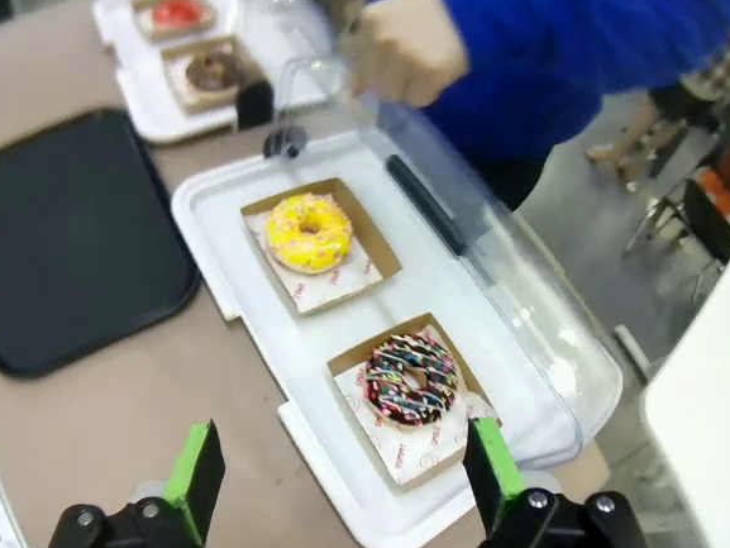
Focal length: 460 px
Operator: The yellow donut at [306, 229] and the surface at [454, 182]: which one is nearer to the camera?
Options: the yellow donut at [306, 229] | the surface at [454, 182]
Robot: the surface at [454, 182]
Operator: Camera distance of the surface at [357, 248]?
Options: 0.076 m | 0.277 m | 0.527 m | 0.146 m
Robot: 0.527 m
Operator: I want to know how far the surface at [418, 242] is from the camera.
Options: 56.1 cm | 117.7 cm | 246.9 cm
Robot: 56.1 cm
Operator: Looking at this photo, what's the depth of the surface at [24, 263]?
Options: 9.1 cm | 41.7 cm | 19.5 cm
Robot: 41.7 cm
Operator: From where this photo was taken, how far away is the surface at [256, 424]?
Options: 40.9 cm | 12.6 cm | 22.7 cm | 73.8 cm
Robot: 40.9 cm
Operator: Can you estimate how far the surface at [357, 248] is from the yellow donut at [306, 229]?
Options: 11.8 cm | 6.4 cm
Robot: 6.4 cm
